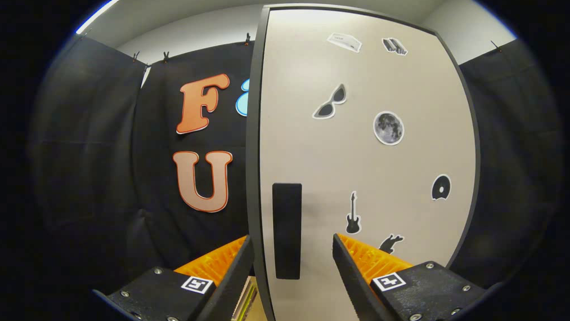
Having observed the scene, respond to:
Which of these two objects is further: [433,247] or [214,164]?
[214,164]

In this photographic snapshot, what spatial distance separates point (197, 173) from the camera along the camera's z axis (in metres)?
0.76

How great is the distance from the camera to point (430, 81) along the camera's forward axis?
0.630ft

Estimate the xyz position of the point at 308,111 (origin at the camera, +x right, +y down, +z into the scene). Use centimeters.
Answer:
(2.7, -6.7, 21.1)

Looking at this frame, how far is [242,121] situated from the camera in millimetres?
753

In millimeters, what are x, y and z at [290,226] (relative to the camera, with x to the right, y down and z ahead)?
(6, 91, 208)

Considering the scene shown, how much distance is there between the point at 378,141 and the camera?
7.99 inches

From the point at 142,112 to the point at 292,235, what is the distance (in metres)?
1.10

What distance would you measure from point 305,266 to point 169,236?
2.909ft

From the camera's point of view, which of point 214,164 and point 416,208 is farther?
point 214,164

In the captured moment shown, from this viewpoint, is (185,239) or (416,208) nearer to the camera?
(416,208)

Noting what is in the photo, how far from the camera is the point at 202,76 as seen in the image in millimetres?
810

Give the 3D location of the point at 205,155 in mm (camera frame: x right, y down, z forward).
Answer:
(-351, -24, 757)

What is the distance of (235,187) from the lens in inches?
28.81

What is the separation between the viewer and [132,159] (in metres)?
0.74

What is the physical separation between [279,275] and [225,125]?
69.9cm

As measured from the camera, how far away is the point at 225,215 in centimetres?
73.6

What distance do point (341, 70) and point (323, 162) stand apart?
141mm

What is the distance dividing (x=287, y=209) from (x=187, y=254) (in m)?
0.92

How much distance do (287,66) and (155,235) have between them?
1037 mm

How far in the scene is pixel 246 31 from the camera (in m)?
0.86
